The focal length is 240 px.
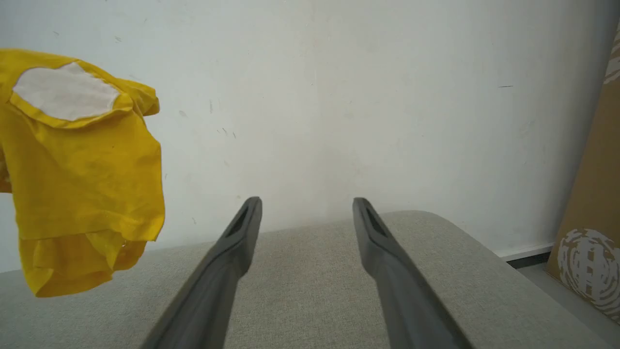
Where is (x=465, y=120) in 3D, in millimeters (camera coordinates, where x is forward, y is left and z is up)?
(557, -375, 127)

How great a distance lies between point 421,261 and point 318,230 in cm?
19.0

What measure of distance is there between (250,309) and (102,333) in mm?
186

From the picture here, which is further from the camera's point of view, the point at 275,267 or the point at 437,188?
the point at 437,188

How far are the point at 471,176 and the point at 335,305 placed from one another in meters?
0.527

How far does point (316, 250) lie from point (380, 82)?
37.6 centimetres

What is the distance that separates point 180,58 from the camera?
18.72 inches

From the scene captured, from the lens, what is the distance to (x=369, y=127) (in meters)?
0.548

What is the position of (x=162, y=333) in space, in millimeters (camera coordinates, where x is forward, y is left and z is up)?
(55, 34, -37)

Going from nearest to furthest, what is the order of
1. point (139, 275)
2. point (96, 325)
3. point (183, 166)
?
point (96, 325), point (139, 275), point (183, 166)

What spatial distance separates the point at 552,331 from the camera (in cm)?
23.7

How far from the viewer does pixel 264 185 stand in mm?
578

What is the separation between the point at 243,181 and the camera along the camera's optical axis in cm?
57.1

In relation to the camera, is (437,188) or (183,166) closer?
(183,166)

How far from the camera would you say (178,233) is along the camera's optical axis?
60.5 cm

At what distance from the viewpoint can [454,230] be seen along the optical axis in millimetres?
435

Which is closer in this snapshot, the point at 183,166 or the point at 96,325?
the point at 96,325

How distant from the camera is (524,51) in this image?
1.681ft

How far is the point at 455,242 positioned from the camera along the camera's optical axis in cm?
39.9

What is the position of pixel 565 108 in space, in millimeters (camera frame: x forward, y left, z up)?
(565, -649, 165)

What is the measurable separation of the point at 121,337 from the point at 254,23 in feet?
1.775

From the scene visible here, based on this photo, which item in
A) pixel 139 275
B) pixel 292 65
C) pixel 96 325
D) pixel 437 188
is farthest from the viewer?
pixel 437 188

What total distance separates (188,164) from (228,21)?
0.312 m
